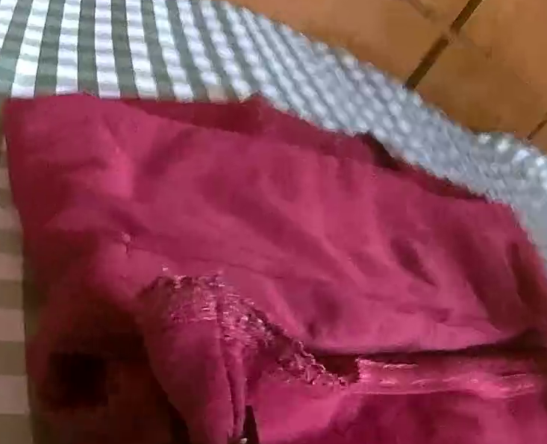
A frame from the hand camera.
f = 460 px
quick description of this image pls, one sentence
A crumpled magenta garment with rough, frayed-looking stitching lies on a checkered cloth, with an orange-brown tiled floor visible behind.
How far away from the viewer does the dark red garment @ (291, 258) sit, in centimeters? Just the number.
21.1
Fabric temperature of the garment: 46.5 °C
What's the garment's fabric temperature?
The garment's fabric temperature is 46.5 °C.
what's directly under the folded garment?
The garment is lying on a checkered cloth.
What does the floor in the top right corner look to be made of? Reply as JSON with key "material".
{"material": "ceramic or terracotta tile"}
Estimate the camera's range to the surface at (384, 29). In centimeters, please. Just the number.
61.0
